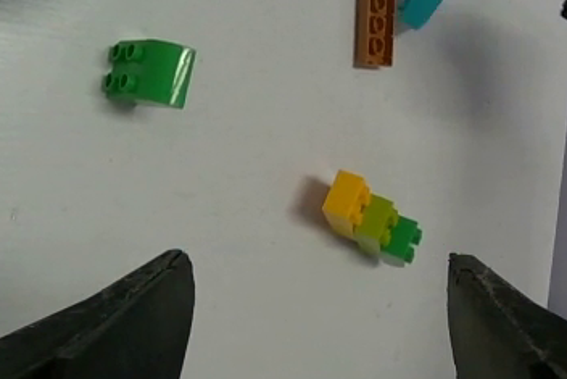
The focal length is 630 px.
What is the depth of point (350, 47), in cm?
48.0
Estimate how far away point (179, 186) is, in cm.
38.6
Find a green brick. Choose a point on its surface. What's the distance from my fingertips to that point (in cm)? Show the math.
Where the fingertips would meet: pixel (318, 267), depth ≈ 14.9 cm
Green brick: pixel (150, 70), depth ≈ 32.4 cm
Ahead = object depth - fingertip depth = 32.4 - 14.9 = 17.5 cm
Right of the fingertips ≈ -9.2 cm
Down from the fingertips ≈ -8.1 cm
Distance = √(ahead² + right² + down²) = √(17.5² + (-9.2)² + (-8.1)²) = 21.4 cm
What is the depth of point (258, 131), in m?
0.42
